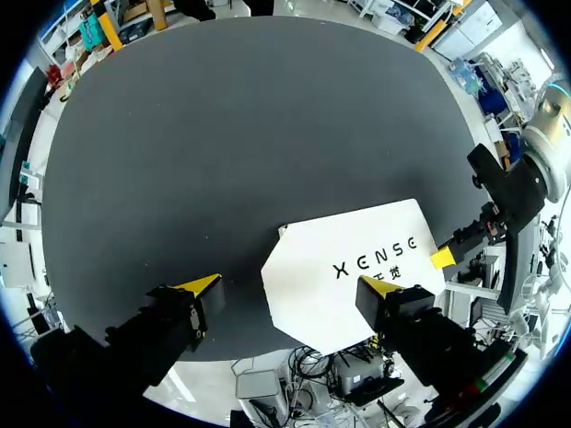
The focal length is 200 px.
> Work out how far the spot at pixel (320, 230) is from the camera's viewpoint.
218 mm.
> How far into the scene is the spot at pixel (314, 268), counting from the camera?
208 mm.
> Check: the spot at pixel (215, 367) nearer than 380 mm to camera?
No.
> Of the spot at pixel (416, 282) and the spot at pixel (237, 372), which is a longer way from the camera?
The spot at pixel (237, 372).
